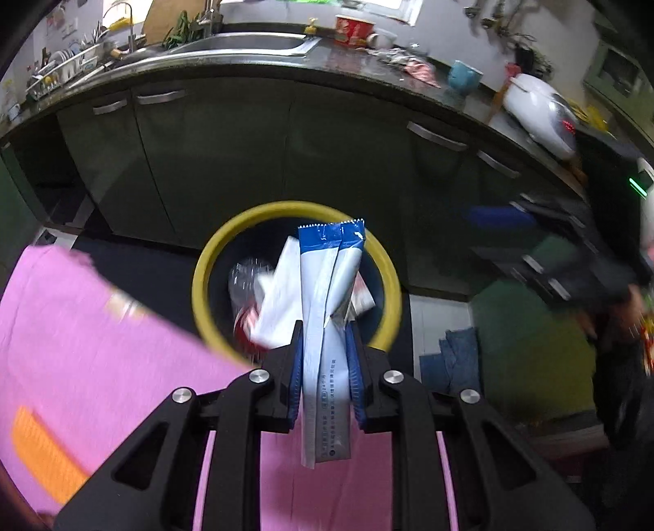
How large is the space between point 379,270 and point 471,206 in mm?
467

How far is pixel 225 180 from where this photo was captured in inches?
23.68

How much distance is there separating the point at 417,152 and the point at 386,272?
0.34 metres

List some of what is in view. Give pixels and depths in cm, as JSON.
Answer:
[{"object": "yellow-rimmed bin", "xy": [204, 262], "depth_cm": 25.5}]

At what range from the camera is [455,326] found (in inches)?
40.66

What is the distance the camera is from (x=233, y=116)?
0.44 meters

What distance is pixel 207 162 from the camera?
0.55 meters

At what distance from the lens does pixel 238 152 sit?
524 millimetres

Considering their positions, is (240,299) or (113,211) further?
(113,211)

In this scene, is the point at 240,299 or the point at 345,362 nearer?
the point at 345,362

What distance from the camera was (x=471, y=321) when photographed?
103.4 cm

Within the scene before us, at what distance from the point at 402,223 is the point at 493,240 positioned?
1.089 feet

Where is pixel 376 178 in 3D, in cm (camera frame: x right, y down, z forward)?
(12.3, -21.4, 56.4)

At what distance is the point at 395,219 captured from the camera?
678 millimetres

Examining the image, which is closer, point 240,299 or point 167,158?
point 240,299

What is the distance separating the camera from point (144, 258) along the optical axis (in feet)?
2.96

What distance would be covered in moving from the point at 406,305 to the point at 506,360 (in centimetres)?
50.3

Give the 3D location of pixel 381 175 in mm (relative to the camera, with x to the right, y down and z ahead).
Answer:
(134, -217, 556)
